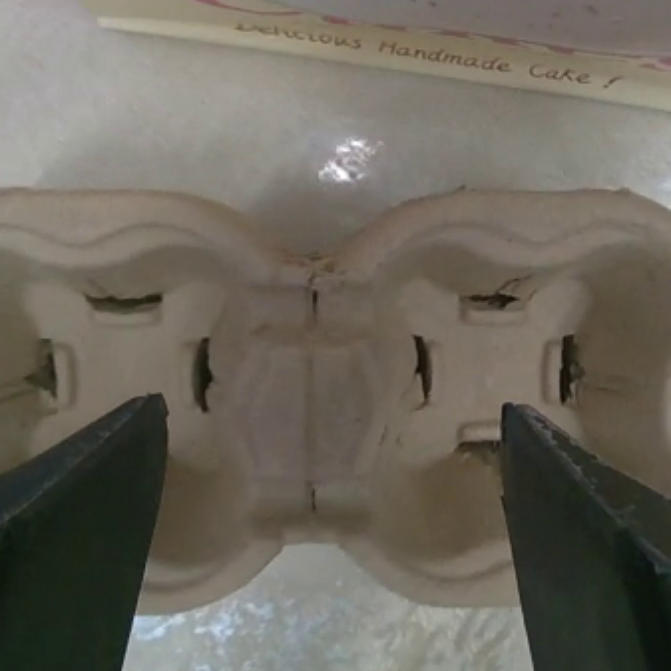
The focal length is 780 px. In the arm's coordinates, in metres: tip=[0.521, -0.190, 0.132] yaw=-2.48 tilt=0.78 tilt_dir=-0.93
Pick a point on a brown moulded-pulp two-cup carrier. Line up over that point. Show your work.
Brown moulded-pulp two-cup carrier: at (335, 387)
Where the gripper would land: (334, 375)
Gap right in the picture ~ 0.000 m
Gap up in the picture ~ -0.003 m
Picture right, in the arm's axes = (cos(yaw), sin(yaw)) = (cos(-2.48), sin(-2.48)) = (-0.789, -0.614)
Picture up, in the arm's axes = (-sin(yaw), cos(yaw)) = (0.614, -0.789)
Move = gap right * picture right + gap up * picture up = 0.000 * (-0.789, -0.614) + (-0.003) * (0.614, -0.789) = (-0.002, 0.002) m
Target = tip + move = (0.521, -0.190) + (-0.002, 0.002) = (0.519, -0.188) m
Length of the move = sqrt((-0.002)**2 + 0.002**2) = 0.003 m
Lined up before moving (within 0.02 m)? 0.003 < 0.02, so yes
